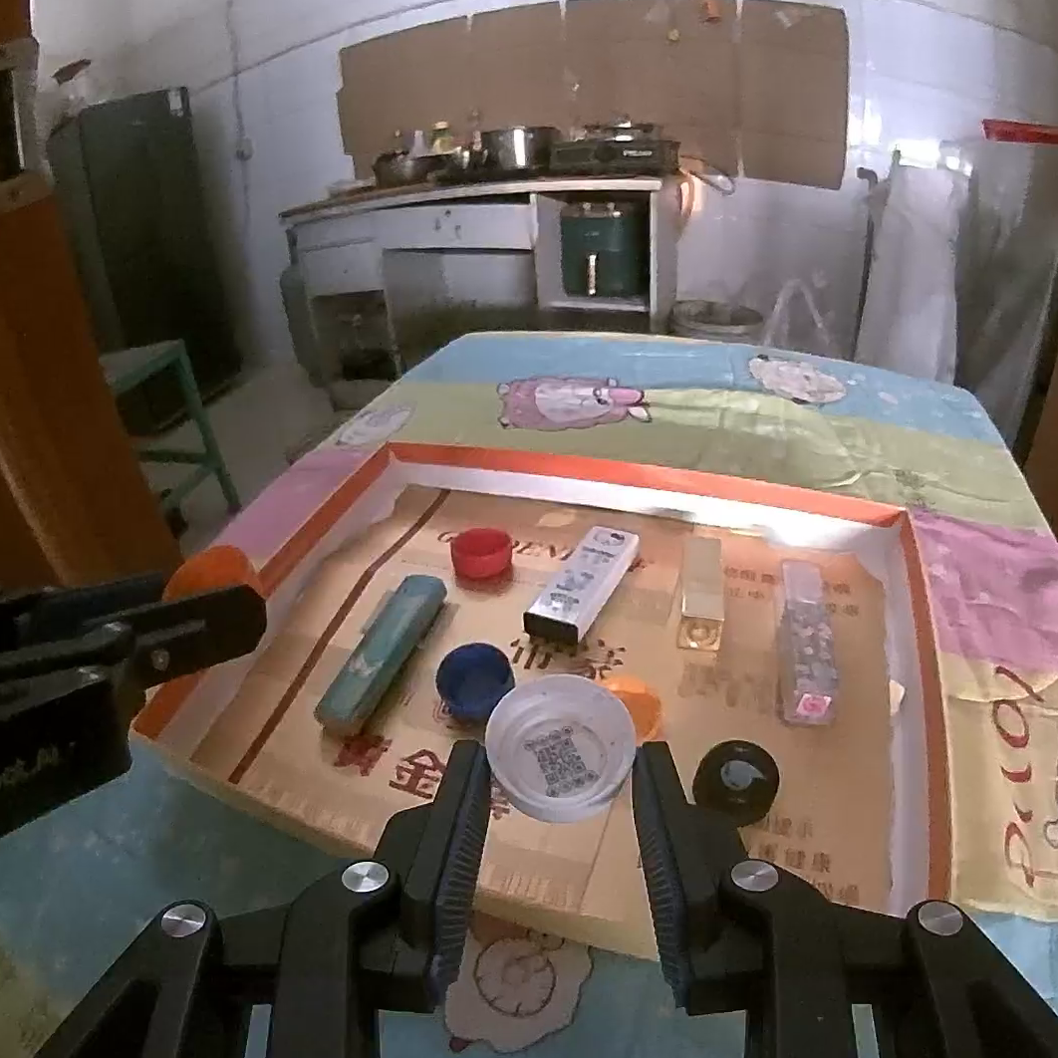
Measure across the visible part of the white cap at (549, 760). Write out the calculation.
Physical size ≈ 3.0 cm
Opposite edges: (520, 810), (595, 684)
Size in pixels = sqrt((595 - 520)^2 + (810 - 684)^2) = 147 px
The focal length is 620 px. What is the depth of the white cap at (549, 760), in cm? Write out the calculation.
Depth = focal length * physical size / size in pixels = 620 * 3.0 / 147 = 12.7 cm
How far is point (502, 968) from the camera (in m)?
0.165
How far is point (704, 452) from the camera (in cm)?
38.7
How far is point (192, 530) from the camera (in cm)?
151.3
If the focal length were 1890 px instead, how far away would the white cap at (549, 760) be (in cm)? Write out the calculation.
Depth = focal length * physical size / size in pixels = 1890 * 3.0 / 147 = 38.6 cm
